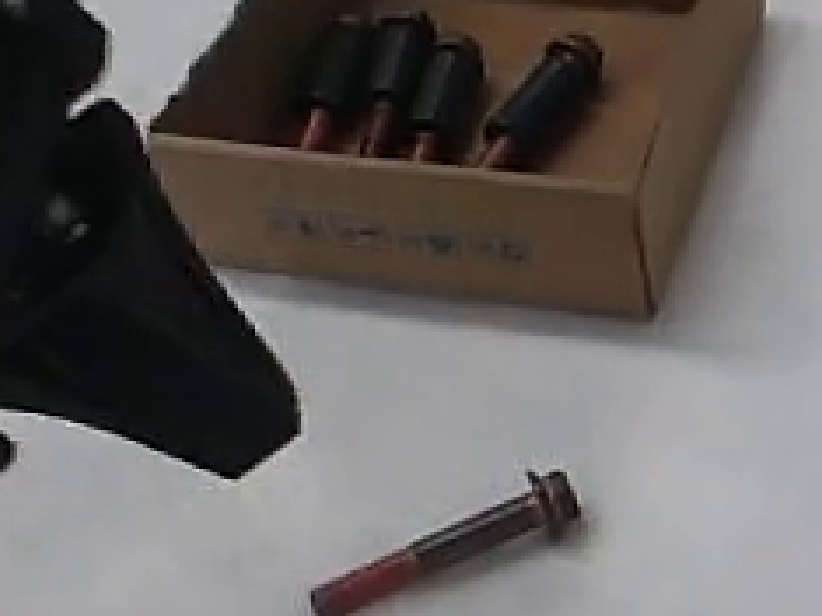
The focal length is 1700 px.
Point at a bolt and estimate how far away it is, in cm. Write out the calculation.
Pixel: (550, 505)
Opposite edges: (311, 592), (577, 494)
Apparent size = √((577 − 311)² + (592 − 494)²) = 283 px
Actual size ≈ 7.3 cm
Distance = focal length × actual size / apparent size = 1700 × 7.3 / 283 = 43.9 cm
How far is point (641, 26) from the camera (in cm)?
56.5
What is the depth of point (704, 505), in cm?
44.9
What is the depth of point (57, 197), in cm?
30.7
